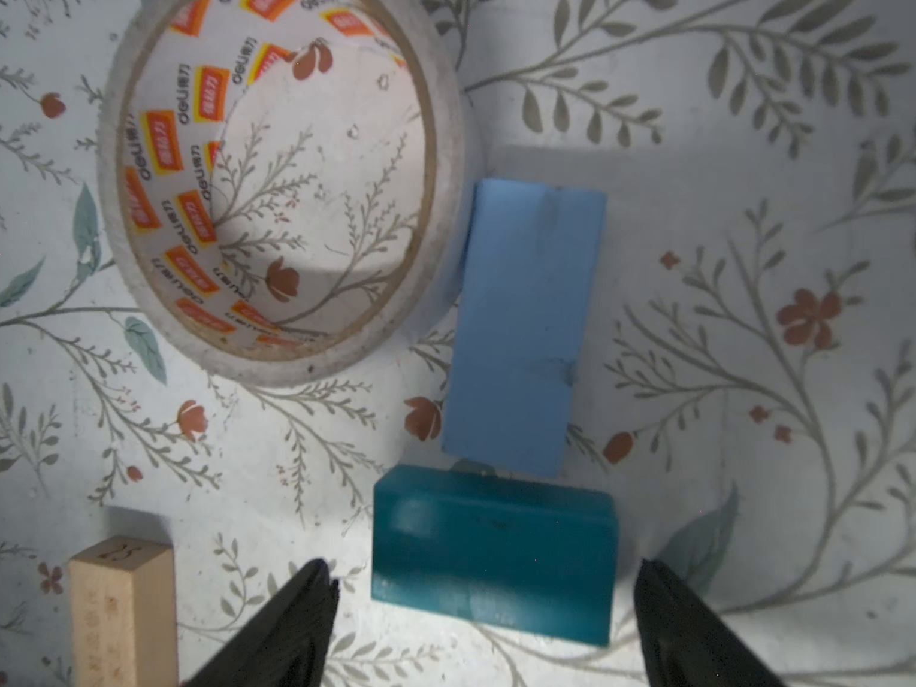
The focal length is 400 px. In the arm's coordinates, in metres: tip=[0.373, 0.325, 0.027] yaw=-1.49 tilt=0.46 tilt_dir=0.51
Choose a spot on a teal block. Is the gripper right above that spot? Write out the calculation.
Teal block: pixel (492, 554)
Spot straight below the gripper: (492, 579)
Offset right in the image ≈ -0.001 m
Offset up in the image ≈ 0.006 m
Image right, in the arm's axes = (cos(yaw), sin(yaw)) = (cos(-1.49), sin(-1.49)) = (0.081, -0.997)
Image up, in the arm's axes = (-sin(yaw), cos(yaw)) = (0.997, 0.081)
Move = offset right × image right + offset up × image up = -0.001 × (0.081, -0.997) + 0.006 × (0.997, 0.081) = (0.006, 0.001) m
Goal = tip + move = (0.373, 0.325) + (0.006, 0.001) = (0.379, 0.326) m
Length of the move = √(0.006² + 0.001²) = 0.006 m
Lined up (within 0.02 m)? 0.006 < 0.02, so yes
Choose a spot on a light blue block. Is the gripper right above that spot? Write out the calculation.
Light blue block: pixel (525, 324)
Spot straight below the gripper: (492, 579)
Offset right in the image ≈ 0.008 m
Offset up in the image ≈ 0.057 m
Image right, in the arm's axes = (cos(yaw), sin(yaw)) = (cos(-1.49), sin(-1.49)) = (0.081, -0.997)
Image up, in the arm's axes = (-sin(yaw), cos(yaw)) = (0.997, 0.081)
Move = offset right × image right + offset up × image up = 0.008 × (0.081, -0.997) + 0.057 × (0.997, 0.081) = (0.057, -0.003) m
Goal = tip + move = (0.373, 0.325) + (0.057, -0.003) = (0.430, 0.322) m
Length of the move = √(0.057² + (-0.003)²) = 0.057 m
Lined up (within 0.02 m)? 0.057 ≥ 0.02, so no
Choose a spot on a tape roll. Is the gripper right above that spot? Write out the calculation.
Tape roll: pixel (279, 205)
Spot straight below the gripper: (492, 579)
Offset right in the image ≈ -0.066 m
Offset up in the image ≈ 0.089 m
Image right, in the arm's axes = (cos(yaw), sin(yaw)) = (cos(-1.49), sin(-1.49)) = (0.081, -0.997)
Image up, in the arm's axes = (-sin(yaw), cos(yaw)) = (0.997, 0.081)
Move = offset right × image right + offset up × image up = -0.066 × (0.081, -0.997) + 0.089 × (0.997, 0.081) = (0.083, 0.073) m
Goal = tip + move = (0.373, 0.325) + (0.083, 0.073) = (0.456, 0.398) m
Length of the move = √(0.083² + 0.073²) = 0.111 m
Lined up (within 0.02 m)? 0.111 ≥ 0.02, so no
